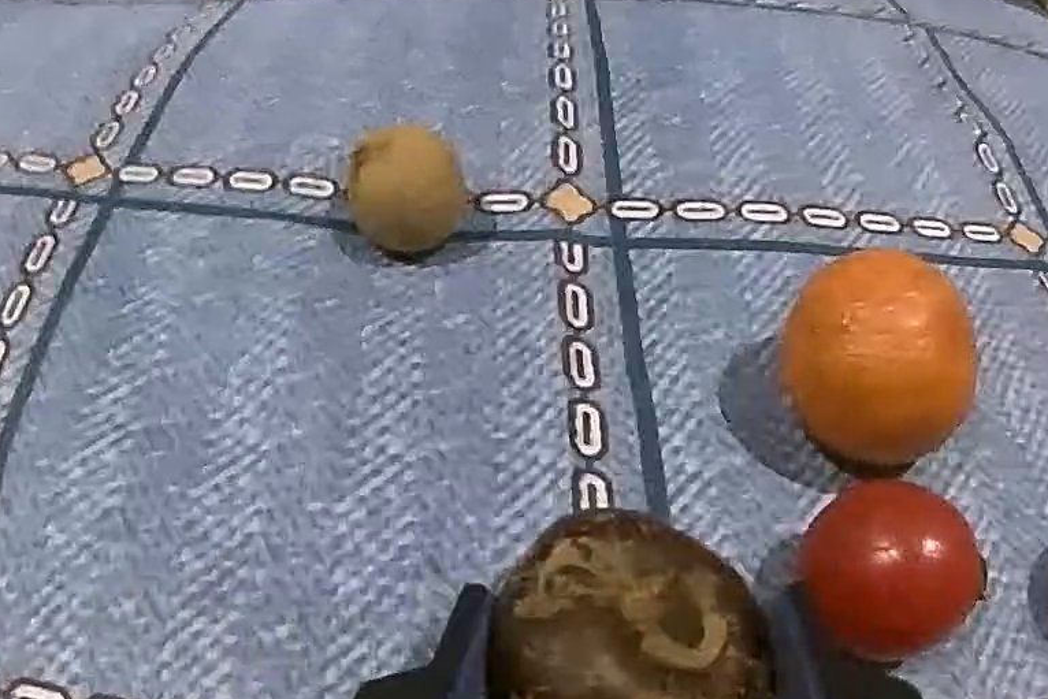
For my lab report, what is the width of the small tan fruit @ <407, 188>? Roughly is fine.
26 mm
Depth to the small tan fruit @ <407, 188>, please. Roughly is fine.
171 mm
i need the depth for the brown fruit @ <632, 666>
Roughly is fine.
105 mm
